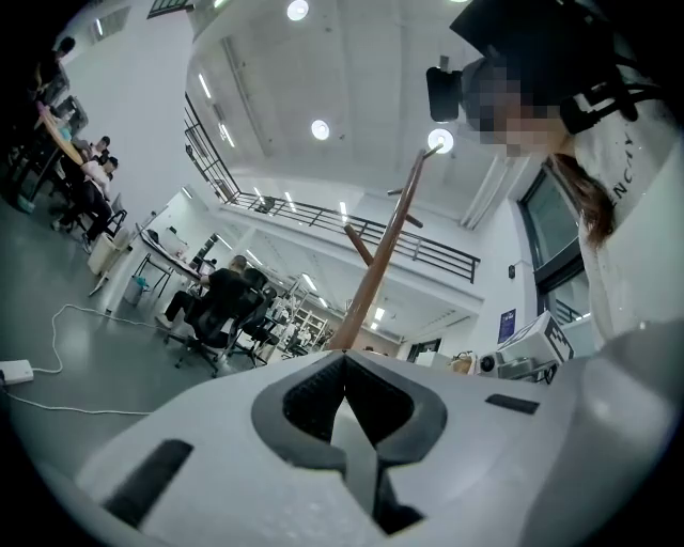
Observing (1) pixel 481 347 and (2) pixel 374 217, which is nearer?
(1) pixel 481 347

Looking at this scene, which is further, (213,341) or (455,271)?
(455,271)

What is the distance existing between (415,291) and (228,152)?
982.5 centimetres

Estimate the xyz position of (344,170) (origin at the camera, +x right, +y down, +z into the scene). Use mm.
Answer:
(67, -3626, 5163)

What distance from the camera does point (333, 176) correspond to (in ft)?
17.89

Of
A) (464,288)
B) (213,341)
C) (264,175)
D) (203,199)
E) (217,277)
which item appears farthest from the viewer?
(264,175)

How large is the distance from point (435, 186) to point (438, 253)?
2.22 m

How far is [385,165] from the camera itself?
4407 mm

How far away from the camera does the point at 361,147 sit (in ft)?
13.98

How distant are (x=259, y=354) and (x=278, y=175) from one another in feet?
22.45

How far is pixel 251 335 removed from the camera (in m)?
2.12

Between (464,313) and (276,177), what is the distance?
7.95 meters

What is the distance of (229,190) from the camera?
5.25m

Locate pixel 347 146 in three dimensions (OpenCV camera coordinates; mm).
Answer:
(163, -4036, 4406)

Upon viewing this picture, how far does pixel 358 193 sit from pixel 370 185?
0.51 m

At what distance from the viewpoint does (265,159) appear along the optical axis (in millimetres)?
6147

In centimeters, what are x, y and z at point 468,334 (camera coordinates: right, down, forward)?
(223.8, 111.9, 233.2)

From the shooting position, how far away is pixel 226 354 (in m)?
1.87

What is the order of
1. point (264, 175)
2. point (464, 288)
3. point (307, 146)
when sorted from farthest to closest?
1. point (264, 175)
2. point (307, 146)
3. point (464, 288)

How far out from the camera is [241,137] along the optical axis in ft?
17.27

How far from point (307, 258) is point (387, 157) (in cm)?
393.7

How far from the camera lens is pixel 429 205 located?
4153 mm
